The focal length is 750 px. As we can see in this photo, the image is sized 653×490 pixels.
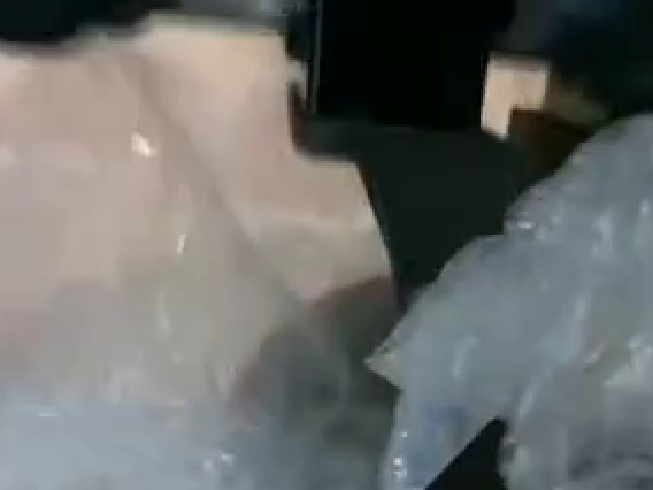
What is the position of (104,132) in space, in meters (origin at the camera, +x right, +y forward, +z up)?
(-0.091, 0.350, 0.047)

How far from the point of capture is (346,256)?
0.978 ft

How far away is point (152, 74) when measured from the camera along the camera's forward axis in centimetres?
37.7

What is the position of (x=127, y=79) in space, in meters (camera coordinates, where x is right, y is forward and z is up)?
(-0.087, 0.374, 0.075)

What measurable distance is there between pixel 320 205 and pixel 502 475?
0.806 feet

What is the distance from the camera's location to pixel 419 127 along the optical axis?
131 mm

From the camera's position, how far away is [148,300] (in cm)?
29.0

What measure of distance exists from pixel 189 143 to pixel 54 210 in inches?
2.40

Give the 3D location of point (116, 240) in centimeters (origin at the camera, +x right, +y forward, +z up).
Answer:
(-7.8, 30.9, 0.1)

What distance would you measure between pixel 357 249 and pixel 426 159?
6.71 inches

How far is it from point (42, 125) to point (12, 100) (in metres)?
0.021

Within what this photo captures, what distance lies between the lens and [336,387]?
0.255 metres

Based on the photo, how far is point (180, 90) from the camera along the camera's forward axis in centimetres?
36.9

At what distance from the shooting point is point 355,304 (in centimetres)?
28.1

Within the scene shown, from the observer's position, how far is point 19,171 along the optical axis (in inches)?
13.11

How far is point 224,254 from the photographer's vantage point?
0.302 meters
